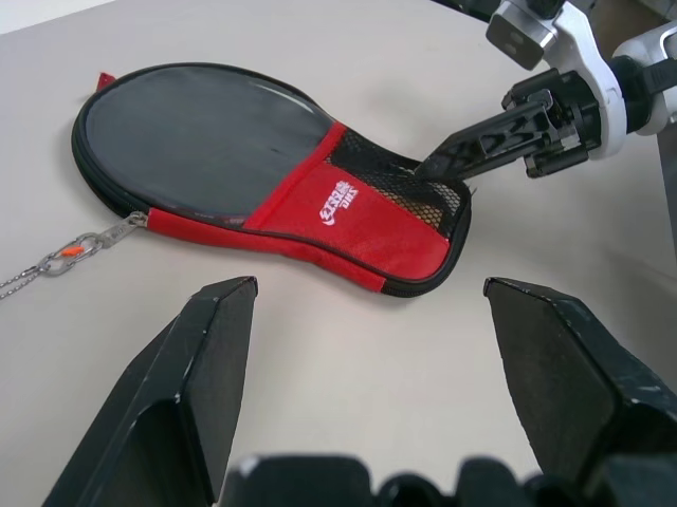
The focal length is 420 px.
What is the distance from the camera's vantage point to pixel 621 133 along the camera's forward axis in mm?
229

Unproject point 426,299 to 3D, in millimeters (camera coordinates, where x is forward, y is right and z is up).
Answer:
(250, 54, -26)

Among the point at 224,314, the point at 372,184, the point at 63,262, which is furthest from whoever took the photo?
the point at 372,184

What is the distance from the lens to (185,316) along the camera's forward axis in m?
0.073

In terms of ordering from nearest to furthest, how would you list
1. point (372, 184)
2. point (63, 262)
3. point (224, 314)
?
1. point (224, 314)
2. point (63, 262)
3. point (372, 184)

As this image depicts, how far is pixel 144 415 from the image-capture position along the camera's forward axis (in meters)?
0.057

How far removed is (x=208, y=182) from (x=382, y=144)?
158 millimetres

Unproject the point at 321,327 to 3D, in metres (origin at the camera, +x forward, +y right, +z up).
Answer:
(0.216, -0.008, -0.038)

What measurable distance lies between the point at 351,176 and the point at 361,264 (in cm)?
6.9

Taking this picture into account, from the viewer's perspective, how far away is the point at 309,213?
24.7cm

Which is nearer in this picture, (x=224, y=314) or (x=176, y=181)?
(x=224, y=314)

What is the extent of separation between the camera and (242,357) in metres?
0.089

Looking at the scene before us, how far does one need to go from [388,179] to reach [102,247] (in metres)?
0.176

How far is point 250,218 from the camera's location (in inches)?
9.06

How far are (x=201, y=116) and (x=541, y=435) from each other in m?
0.269

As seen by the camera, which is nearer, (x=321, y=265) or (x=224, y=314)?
(x=224, y=314)

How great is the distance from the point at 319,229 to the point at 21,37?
274 millimetres

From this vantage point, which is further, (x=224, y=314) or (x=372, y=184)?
(x=372, y=184)

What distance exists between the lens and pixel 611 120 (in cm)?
22.5

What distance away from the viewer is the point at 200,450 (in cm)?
6.3

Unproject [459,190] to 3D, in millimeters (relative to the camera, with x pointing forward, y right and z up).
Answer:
(292, 86, 46)

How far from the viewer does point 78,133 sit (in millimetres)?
236

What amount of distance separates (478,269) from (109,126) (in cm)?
24.8
